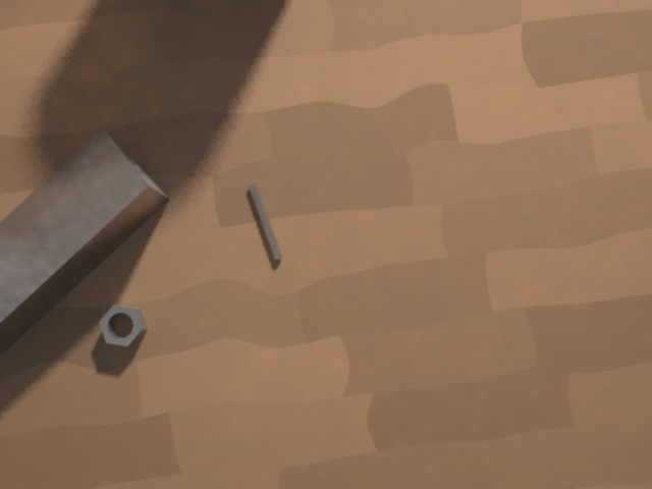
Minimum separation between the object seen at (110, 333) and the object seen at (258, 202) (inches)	2.4
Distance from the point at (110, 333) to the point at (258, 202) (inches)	3.3
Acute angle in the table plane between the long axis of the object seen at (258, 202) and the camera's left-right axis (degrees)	70
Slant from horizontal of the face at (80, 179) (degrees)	35
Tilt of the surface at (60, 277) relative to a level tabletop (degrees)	90
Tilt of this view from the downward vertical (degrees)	6
